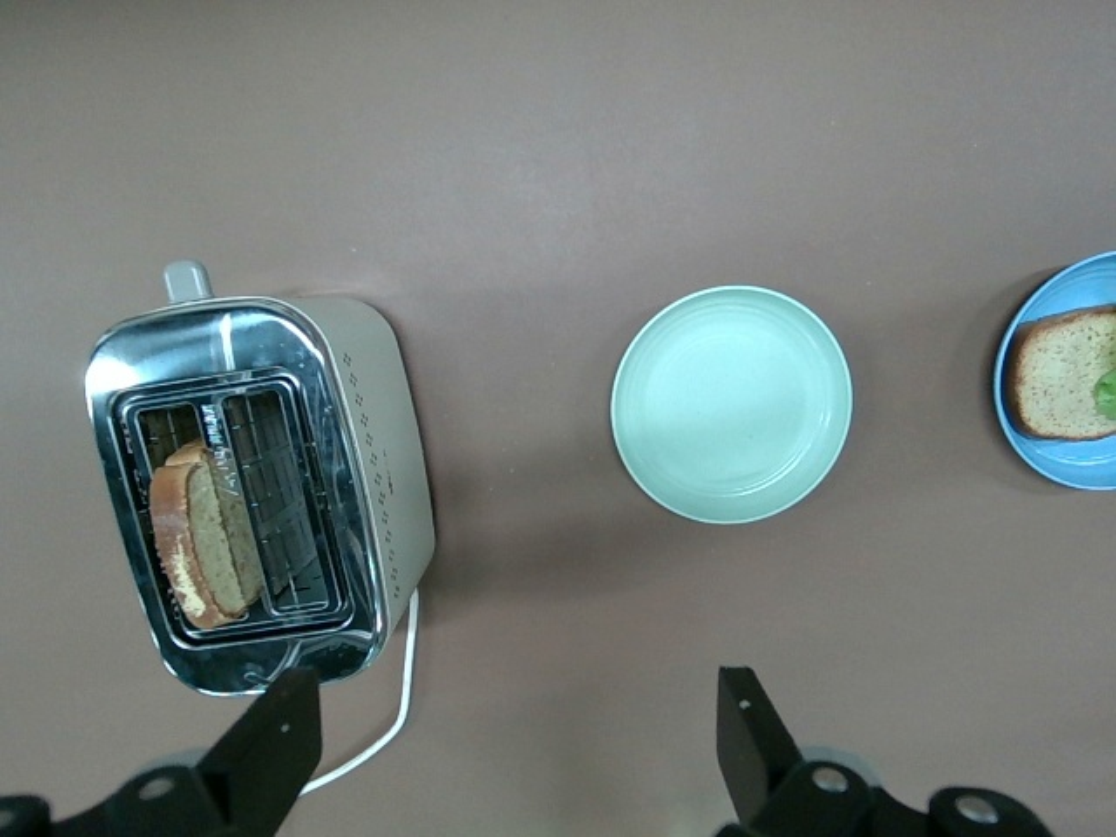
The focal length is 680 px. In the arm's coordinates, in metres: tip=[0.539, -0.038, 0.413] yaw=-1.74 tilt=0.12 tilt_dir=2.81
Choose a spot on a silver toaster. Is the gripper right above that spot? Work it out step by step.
Silver toaster: at (375, 436)
Spot straight below the gripper: (561, 396)
Offset right in the image ≈ -0.122 m
Offset up in the image ≈ -0.005 m
Image right, in the arm's axes = (cos(yaw), sin(yaw)) = (cos(-1.74), sin(-1.74)) = (-0.168, -0.986)
Image up, in the arm's axes = (-sin(yaw), cos(yaw)) = (0.986, -0.168)
Move = offset right * image right + offset up * image up = -0.122 * (-0.168, -0.986) + (-0.005) * (0.986, -0.168) = (0.016, 0.121) m
Target = tip + move = (0.539, -0.038) + (0.016, 0.121) = (0.555, 0.083) m
Length of the move = sqrt(0.016^2 + 0.121^2) = 0.122 m
Lined up (within 0.02 m)? 0.122 >= 0.02, so no
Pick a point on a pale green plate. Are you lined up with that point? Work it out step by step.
Pale green plate: at (733, 405)
Spot straight below the gripper: (561, 396)
Offset right in the image ≈ 0.146 m
Offset up in the image ≈ -0.010 m
Image right, in the arm's axes = (cos(yaw), sin(yaw)) = (cos(-1.74), sin(-1.74)) = (-0.168, -0.986)
Image up, in the arm's axes = (-sin(yaw), cos(yaw)) = (0.986, -0.168)
Move = offset right * image right + offset up * image up = 0.146 * (-0.168, -0.986) + (-0.010) * (0.986, -0.168) = (-0.034, -0.142) m
Target = tip + move = (0.539, -0.038) + (-0.034, -0.142) = (0.505, -0.180) m
Length of the move = sqrt((-0.034)^2 + (-0.142)^2) = 0.146 m
Lined up (within 0.02 m)? 0.146 >= 0.02, so no
